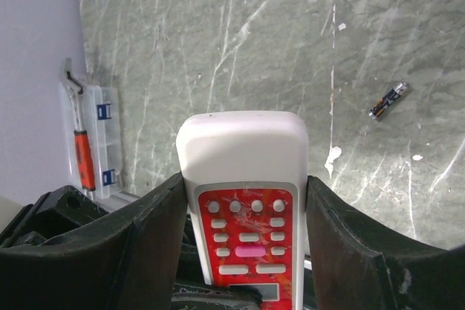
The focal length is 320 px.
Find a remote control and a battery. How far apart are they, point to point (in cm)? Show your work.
Remote control: at (241, 148), depth ≈ 12.9 cm
Battery: at (396, 92), depth ≈ 28.5 cm
Gap in the image plane ≈ 13.7 cm
Depth gap = 28.5 - 12.9 = 15.6 cm
Straight-line distance = √(gap in the image plane² + depth gap²) = √(13.7² + 15.6²) = 20.8 cm
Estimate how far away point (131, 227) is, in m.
0.084
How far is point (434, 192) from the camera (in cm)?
28.8
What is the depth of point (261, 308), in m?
0.175
